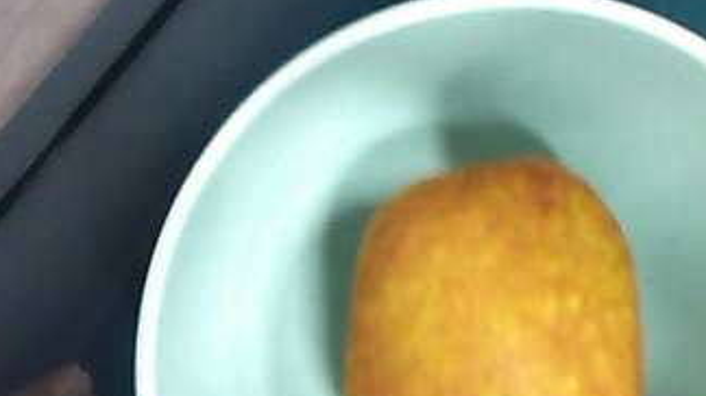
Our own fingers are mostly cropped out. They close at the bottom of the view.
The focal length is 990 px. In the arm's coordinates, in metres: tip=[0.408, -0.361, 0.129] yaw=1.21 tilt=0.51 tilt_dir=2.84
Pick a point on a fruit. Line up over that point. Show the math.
Fruit: pixel (495, 355)
Spot straight below the gripper: (476, 364)
Offset right in the picture ≈ 0.004 m
Offset up in the picture ≈ 0.001 m
Picture right, in the arm's axes = (cos(yaw), sin(yaw)) = (cos(1.21), sin(1.21)) = (0.353, 0.936)
Picture up, in the arm's axes = (-sin(yaw), cos(yaw)) = (-0.936, 0.353)
Move = offset right × picture right + offset up × picture up = 0.004 × (0.353, 0.936) + 0.001 × (-0.936, 0.353) = (0.000, 0.004) m
Goal = tip + move = (0.408, -0.361) + (0.000, 0.004) = (0.408, -0.357) m
Length of the move = √(0.000² + 0.004²) = 0.004 m
Already lined up (within 0.02 m)? 0.004 < 0.02, so yes
